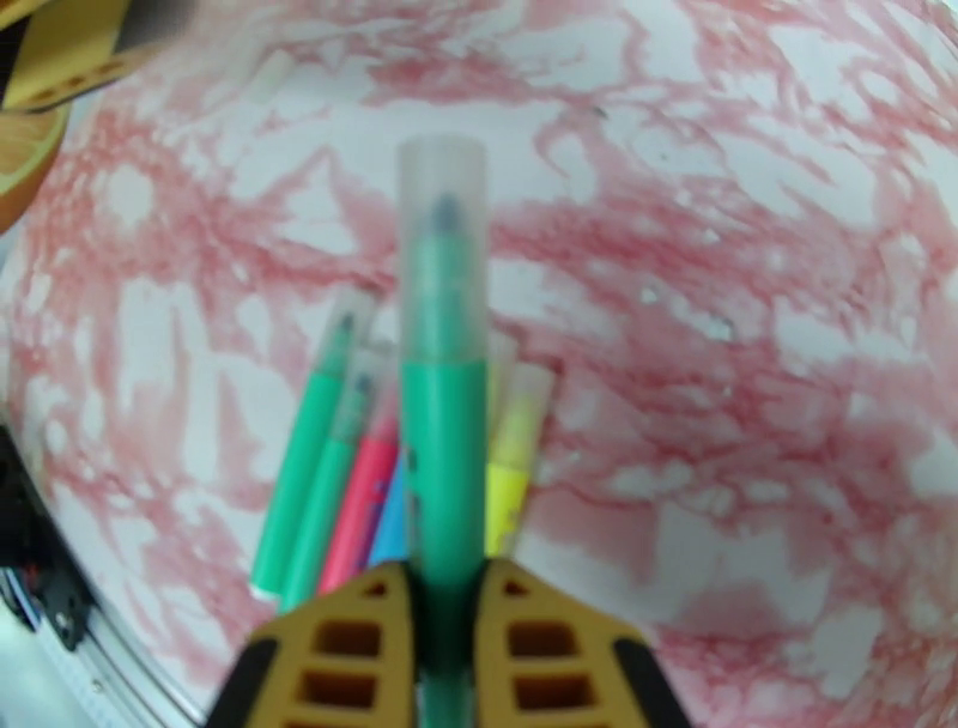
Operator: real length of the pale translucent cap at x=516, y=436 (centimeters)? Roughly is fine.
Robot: 4
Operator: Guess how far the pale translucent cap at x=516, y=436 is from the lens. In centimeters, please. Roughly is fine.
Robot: 16
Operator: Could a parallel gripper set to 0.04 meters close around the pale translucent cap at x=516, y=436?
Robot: yes
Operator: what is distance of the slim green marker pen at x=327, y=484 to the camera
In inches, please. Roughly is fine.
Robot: 7
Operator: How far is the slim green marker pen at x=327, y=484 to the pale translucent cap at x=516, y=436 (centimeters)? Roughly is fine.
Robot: 7
